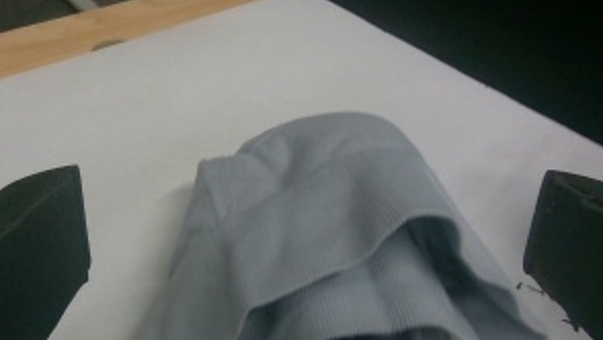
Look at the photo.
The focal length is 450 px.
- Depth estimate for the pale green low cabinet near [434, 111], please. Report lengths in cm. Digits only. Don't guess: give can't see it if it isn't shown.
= can't see it
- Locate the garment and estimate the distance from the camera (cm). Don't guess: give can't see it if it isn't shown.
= [333, 261], 16.2cm
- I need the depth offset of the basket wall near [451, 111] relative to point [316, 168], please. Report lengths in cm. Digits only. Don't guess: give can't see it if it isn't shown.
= can't see it
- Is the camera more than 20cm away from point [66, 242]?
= no
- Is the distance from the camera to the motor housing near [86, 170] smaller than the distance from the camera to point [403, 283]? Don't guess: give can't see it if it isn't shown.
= can't see it
